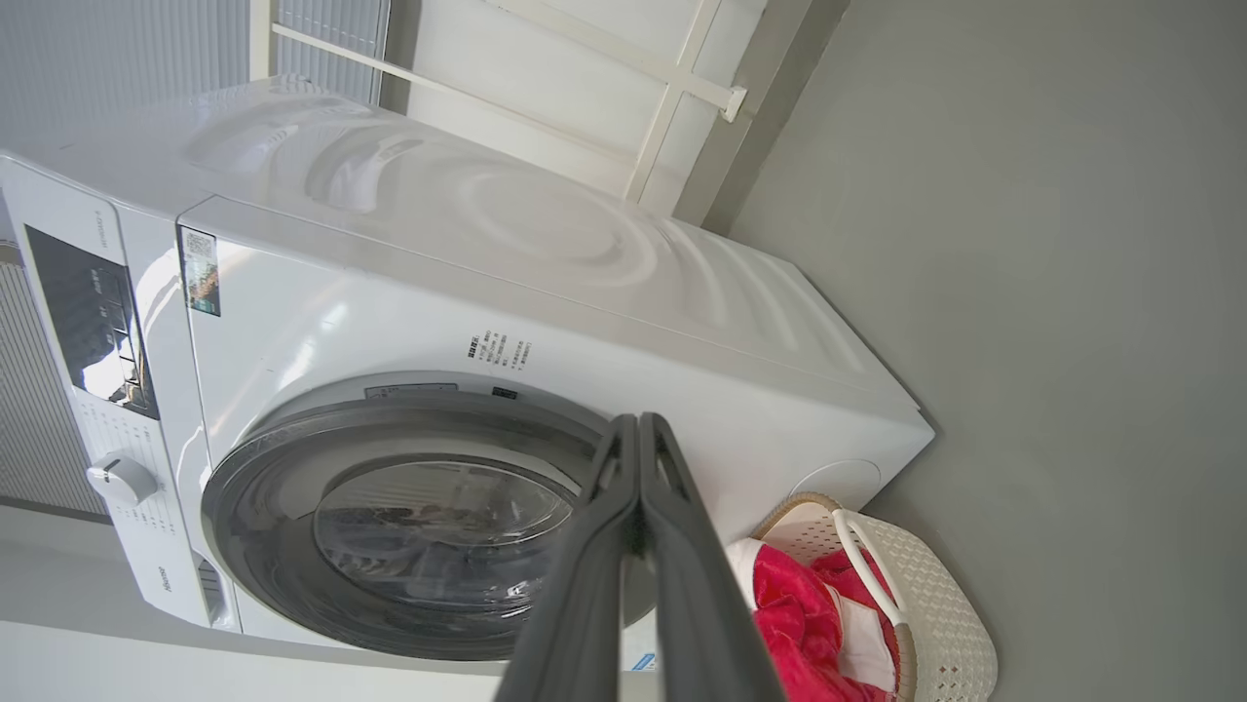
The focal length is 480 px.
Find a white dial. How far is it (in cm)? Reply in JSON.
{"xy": [119, 479], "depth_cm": 44.5}
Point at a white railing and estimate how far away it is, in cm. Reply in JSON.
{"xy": [673, 71], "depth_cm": 107.7}
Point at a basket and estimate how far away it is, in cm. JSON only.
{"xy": [946, 671], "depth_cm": 36.5}
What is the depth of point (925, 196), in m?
0.610
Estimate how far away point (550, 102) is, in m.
1.167
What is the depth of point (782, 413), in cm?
46.0
